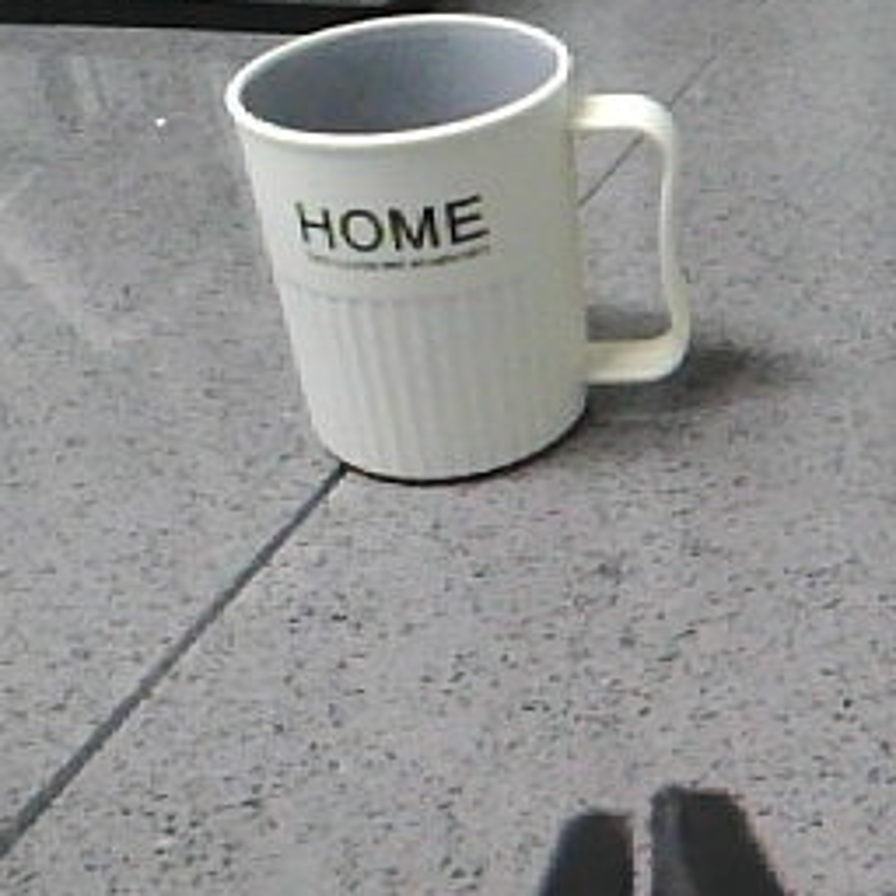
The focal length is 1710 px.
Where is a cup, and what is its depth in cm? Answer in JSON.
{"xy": [407, 141], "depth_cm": 37.1}
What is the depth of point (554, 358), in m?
0.424
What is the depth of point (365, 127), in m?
0.439
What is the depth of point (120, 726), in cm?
36.5
